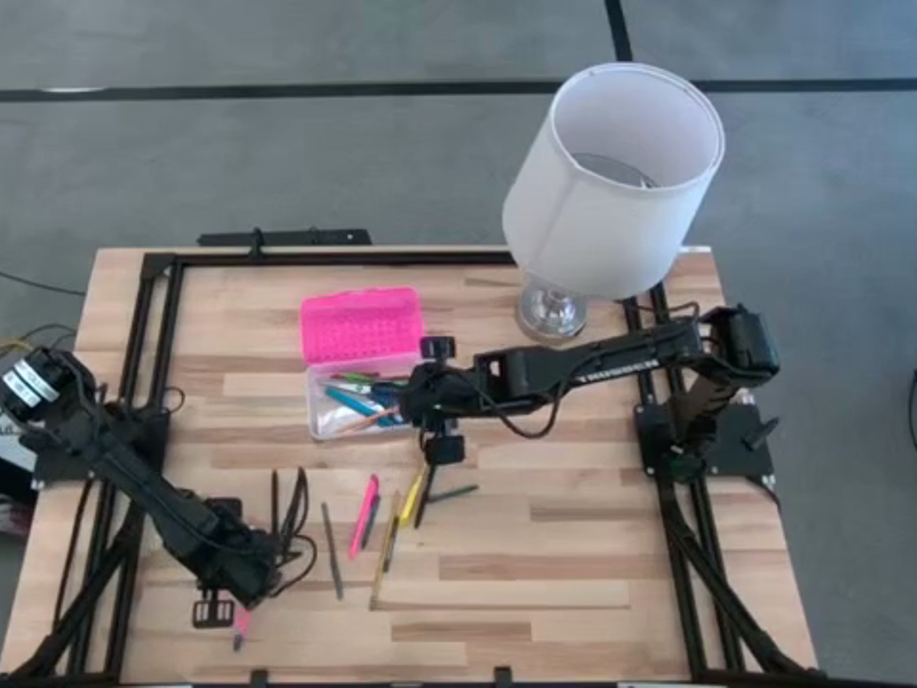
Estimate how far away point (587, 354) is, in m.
0.711
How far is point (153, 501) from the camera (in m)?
0.696
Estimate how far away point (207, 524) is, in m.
0.727
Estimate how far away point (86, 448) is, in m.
0.647
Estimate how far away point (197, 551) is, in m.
0.723
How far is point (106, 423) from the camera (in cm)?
65.5
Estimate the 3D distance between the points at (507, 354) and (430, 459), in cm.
20.8
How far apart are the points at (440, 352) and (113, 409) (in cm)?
48.6
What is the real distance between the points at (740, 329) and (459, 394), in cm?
32.6
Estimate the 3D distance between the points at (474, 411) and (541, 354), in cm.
12.3
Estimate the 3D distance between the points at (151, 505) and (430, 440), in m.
0.375
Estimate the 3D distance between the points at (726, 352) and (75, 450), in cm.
72.1
